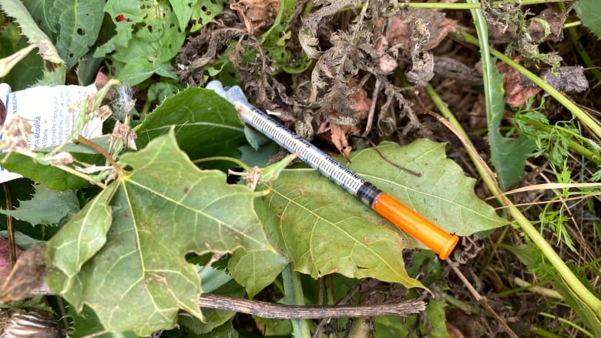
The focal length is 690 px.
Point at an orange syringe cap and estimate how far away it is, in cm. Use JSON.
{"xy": [415, 225], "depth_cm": 27.8}
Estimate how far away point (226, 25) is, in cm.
30.9
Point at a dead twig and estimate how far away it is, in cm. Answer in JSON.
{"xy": [309, 310], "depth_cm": 27.8}
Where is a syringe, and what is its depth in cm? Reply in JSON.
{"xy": [340, 173], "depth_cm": 29.4}
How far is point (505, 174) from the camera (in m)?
0.32
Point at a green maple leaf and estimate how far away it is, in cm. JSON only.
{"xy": [358, 228], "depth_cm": 28.0}
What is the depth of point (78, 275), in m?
0.24
